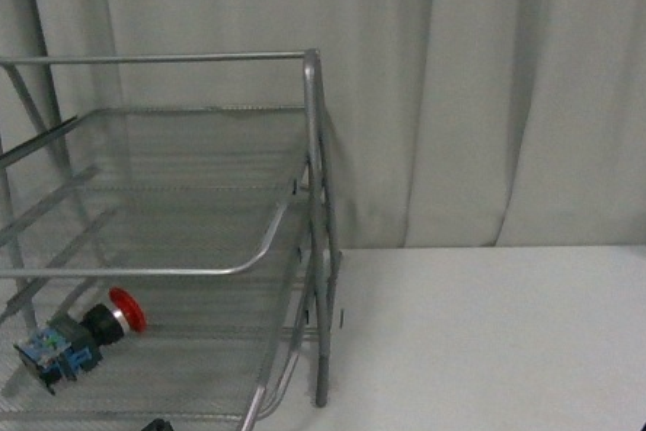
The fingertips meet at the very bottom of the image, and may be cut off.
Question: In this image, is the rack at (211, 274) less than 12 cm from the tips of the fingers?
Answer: No.

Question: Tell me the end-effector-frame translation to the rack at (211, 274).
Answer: Left: 8.6 cm, then down: 9.6 cm, then forward: 23.2 cm.

